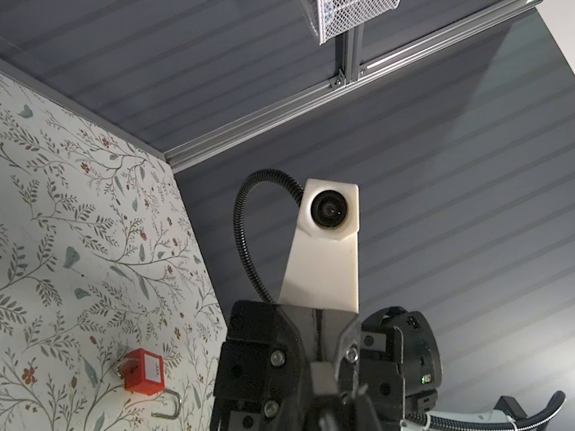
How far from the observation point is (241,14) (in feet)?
1.82

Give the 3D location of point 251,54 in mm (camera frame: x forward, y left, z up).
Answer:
(655, 61, 263)

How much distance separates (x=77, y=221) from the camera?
0.47 metres

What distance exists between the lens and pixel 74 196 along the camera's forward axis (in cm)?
48.0

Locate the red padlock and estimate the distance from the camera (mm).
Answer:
(146, 371), 440 mm

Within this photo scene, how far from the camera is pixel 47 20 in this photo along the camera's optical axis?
45.7cm

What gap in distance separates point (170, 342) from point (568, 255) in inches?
31.71

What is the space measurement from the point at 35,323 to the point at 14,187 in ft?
0.43

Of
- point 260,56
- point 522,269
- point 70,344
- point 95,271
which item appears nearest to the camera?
point 70,344

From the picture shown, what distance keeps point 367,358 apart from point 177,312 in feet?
1.52

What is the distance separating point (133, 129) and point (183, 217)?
186mm

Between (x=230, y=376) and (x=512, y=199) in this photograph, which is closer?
(x=230, y=376)

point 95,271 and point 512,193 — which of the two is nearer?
point 95,271

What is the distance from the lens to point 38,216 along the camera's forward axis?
41.1 centimetres

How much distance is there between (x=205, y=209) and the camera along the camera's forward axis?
2.905 ft

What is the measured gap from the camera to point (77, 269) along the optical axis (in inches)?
17.07

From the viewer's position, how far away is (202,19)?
0.54 meters

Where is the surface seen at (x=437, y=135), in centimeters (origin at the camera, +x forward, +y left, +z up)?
(82.0, -34.6, 17.2)
